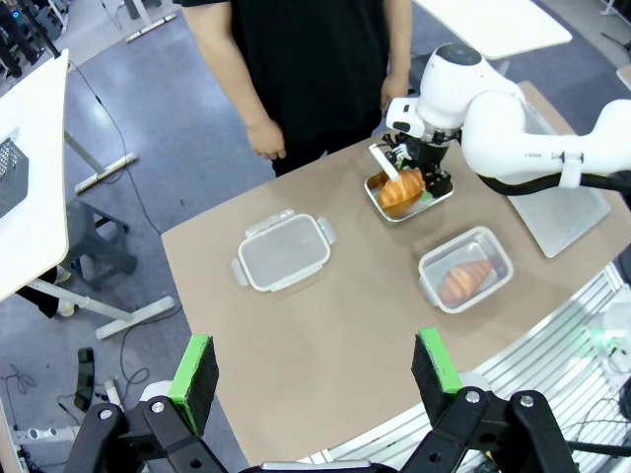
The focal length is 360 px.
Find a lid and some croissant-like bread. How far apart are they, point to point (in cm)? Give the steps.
Lid: at (286, 248), depth ≈ 78.2 cm
Croissant-like bread: at (463, 281), depth ≈ 69.0 cm
Offset in the image plane ≈ 37.5 cm
Depth offset = 78.2 − 69.0 = 9.2 cm
Distance = √(offset in the image plane² + depth offset²) = √(37.5² + 9.2²) = 38.6 cm
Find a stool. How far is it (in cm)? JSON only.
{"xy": [86, 241], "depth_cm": 142.0}
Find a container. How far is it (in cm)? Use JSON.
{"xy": [476, 245], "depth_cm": 75.1}
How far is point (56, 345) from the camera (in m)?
1.638
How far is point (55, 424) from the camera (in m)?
1.462
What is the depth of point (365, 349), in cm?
69.8
